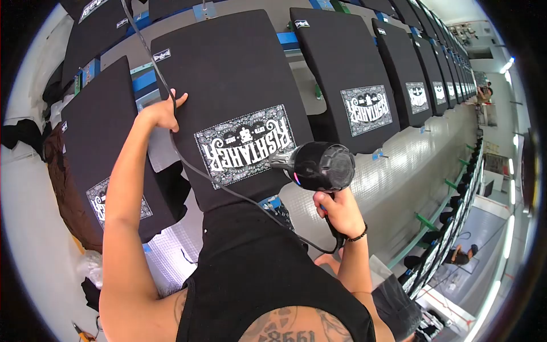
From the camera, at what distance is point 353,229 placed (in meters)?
0.272

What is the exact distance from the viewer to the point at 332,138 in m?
0.612

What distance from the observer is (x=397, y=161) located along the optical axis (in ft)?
5.848

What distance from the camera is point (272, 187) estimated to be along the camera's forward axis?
0.570 metres

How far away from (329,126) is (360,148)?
156 mm

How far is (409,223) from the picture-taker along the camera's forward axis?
7.017ft

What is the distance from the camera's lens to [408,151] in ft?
5.968

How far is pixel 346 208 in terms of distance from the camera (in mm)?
276

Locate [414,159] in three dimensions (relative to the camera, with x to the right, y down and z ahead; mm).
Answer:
(2123, -180, 1892)

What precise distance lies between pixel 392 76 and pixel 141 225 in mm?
1212

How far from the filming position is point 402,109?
0.641 metres

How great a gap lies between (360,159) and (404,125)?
1.012 metres

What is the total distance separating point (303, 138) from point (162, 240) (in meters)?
1.450

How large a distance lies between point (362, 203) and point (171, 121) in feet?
6.350

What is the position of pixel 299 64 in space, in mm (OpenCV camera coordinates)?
(248, -867, 1215)

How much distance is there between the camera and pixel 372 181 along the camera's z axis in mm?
1720

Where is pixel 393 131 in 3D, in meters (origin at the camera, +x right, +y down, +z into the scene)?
(0.577, -0.187, 0.647)
